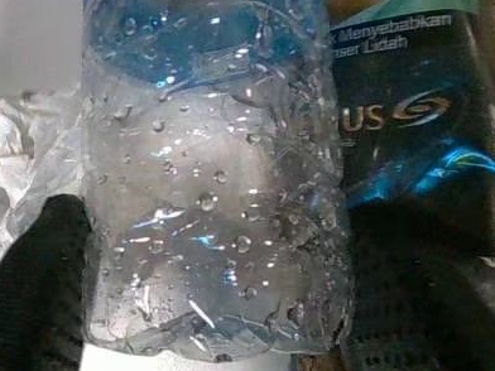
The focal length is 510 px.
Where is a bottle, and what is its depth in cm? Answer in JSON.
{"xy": [221, 265], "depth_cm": 8.7}
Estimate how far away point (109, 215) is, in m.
0.093
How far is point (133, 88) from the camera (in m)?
0.095
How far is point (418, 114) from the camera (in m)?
0.098
